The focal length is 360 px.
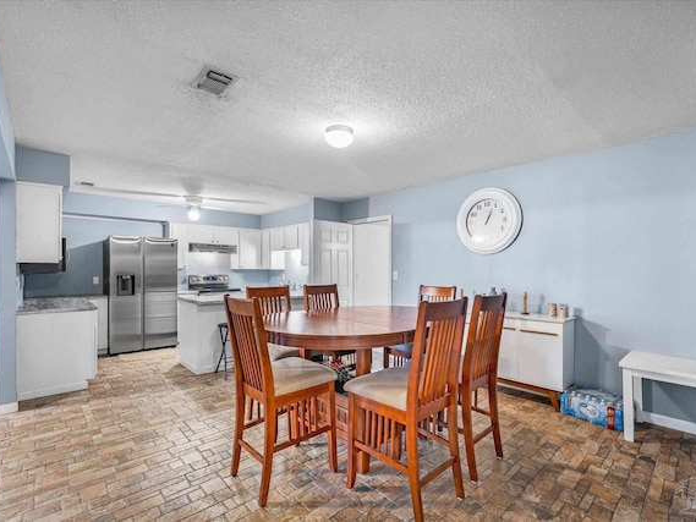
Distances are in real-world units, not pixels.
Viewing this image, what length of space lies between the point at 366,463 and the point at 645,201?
2.99m

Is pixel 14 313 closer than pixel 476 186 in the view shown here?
Yes

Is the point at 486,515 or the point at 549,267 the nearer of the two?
the point at 486,515

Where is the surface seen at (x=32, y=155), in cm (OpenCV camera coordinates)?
(-291, -97, 344)

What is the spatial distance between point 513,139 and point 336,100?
62.5 inches

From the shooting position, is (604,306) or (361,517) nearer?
(361,517)

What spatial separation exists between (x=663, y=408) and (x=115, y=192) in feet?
21.8

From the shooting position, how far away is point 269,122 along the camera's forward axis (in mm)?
2711

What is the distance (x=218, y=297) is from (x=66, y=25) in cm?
309

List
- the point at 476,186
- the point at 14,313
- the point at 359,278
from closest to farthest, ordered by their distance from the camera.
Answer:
the point at 14,313, the point at 476,186, the point at 359,278

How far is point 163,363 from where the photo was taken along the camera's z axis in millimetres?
4616

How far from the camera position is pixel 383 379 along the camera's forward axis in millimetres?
2019

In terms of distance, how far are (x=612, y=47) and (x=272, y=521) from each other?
9.20 feet

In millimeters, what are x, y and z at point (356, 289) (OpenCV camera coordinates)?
(145, 462, 5983)

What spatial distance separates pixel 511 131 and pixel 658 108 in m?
0.90

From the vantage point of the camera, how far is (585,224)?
129 inches

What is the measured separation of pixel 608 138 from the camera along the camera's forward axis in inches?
114

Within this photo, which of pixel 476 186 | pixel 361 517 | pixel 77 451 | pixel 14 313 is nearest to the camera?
pixel 361 517

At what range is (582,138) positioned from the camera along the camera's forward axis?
9.58ft

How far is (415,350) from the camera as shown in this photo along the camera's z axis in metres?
1.67

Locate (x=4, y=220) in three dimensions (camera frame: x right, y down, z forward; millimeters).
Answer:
(-2839, -334, 3084)

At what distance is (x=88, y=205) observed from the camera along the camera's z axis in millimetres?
5456

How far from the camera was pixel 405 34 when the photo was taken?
168 centimetres
